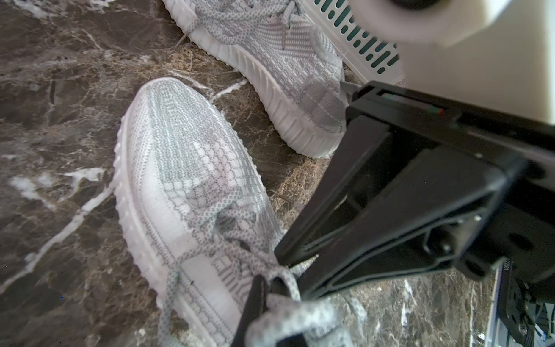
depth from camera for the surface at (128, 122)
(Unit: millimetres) 136 mm
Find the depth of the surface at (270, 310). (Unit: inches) 2.8 in
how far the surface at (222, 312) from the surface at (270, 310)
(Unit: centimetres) 4.4 cm
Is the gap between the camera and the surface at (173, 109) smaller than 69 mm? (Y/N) N
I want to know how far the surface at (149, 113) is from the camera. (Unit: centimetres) 13.6 cm
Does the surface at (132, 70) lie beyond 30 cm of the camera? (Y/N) N
